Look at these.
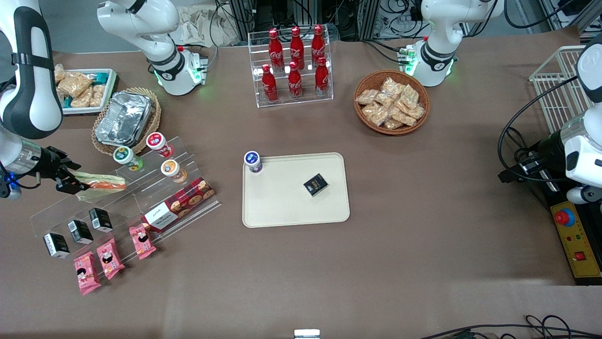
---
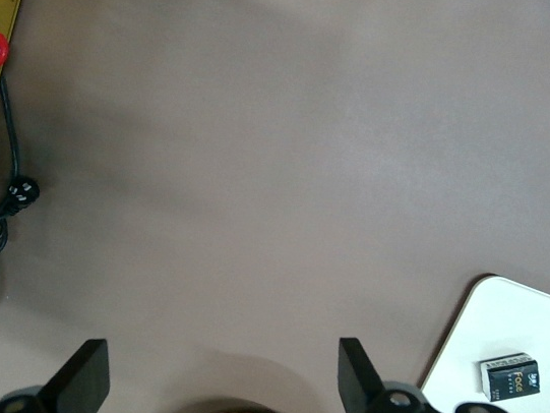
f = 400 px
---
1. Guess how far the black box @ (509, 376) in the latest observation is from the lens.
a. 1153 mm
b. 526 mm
b
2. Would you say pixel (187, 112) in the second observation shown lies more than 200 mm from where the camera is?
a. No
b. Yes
b
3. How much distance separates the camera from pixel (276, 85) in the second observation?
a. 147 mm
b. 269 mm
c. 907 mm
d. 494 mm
d
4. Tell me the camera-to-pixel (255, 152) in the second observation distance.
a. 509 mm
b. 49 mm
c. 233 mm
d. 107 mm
a
